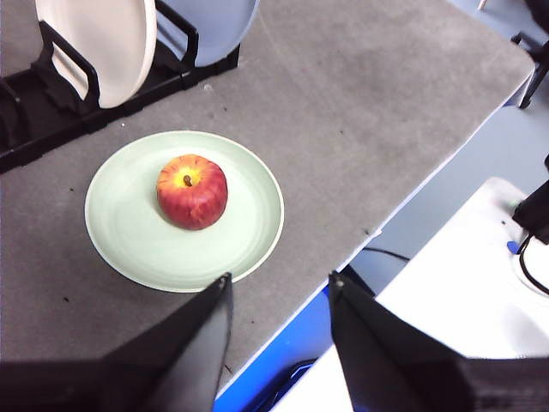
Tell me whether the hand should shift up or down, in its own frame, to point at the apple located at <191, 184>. In the tool frame, the vertical direction toward the apple located at <191, 184> is down.
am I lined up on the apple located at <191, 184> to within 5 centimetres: No
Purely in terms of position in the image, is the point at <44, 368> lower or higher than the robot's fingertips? The point at <44, 368> is lower in the image.
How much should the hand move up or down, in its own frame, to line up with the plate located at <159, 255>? In gripper coordinates, the vertical correction needed to align with the plate located at <159, 255> is 10.9 centimetres down.
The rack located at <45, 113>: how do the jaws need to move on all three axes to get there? About 26.9 centimetres to the left, 1.4 centimetres up and 34.1 centimetres forward.
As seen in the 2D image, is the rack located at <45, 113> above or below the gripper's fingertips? In the 2D image, the rack located at <45, 113> is above the gripper's fingertips.
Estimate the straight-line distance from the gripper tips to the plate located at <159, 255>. It measures 28.2 centimetres.
